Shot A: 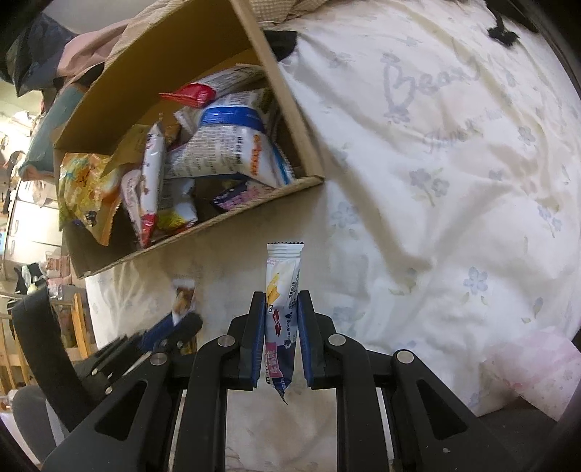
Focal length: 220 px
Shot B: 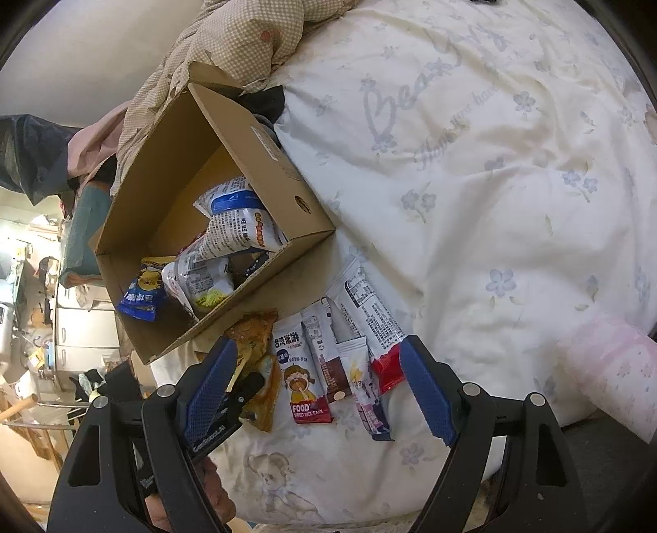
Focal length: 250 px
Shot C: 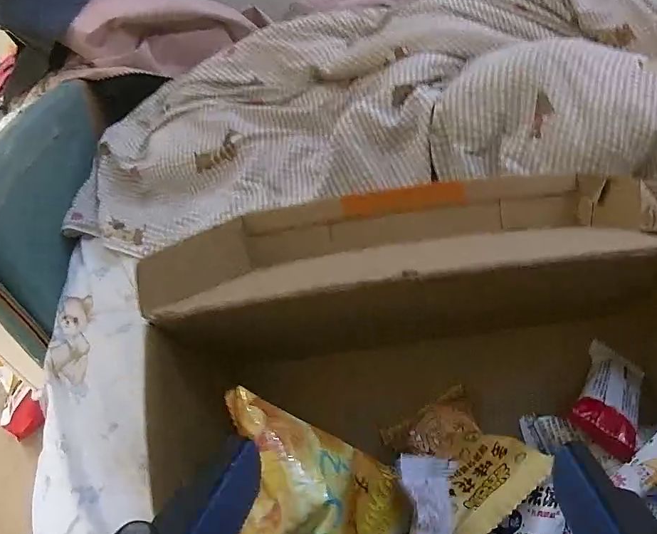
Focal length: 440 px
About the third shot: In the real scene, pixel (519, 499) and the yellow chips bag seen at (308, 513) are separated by 9.0 cm, point to point.
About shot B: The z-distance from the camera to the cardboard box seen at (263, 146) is 20.7 cm.
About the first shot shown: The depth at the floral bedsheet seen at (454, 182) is 12.0 cm.
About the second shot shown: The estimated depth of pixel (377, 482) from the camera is 16.3 cm.
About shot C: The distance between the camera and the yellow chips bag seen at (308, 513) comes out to 13.4 cm.
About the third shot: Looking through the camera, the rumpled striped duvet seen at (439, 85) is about 46.4 cm away.
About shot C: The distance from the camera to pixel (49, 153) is 54.6 cm.
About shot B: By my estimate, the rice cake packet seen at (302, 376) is 21.2 cm from the camera.
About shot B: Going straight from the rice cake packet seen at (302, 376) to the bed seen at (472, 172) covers 21.8 cm.
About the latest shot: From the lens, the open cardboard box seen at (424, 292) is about 19.0 cm away.
